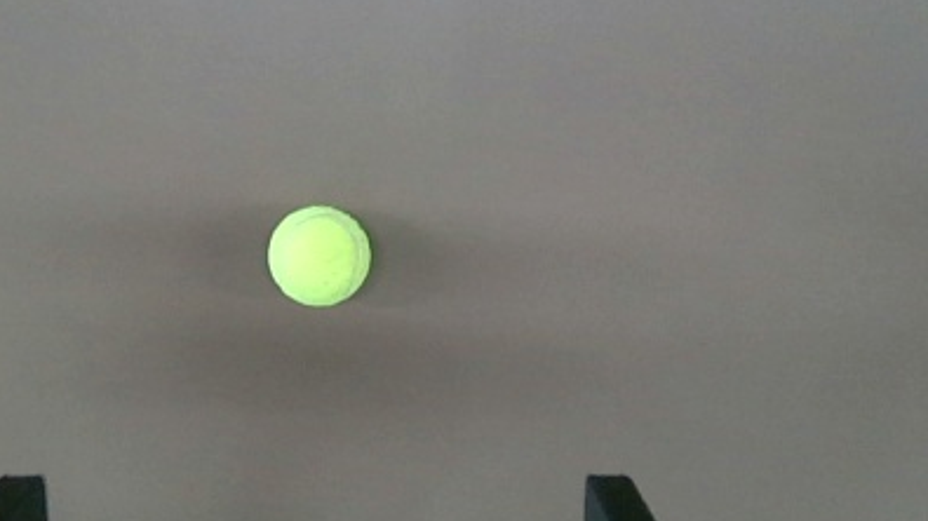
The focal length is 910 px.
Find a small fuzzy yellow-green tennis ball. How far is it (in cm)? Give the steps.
Location: (318, 247)
Edge pixels: (269, 256), (370, 256)
Apparent size = 370 - 269 = 101 px
Actual size ≈ 6.4 cm
Depth = focal length × actual size / apparent size = 910 × 6.4 / 101 = 57.7 cm
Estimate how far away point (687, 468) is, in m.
0.652
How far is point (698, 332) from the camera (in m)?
0.634
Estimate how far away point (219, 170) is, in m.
0.618
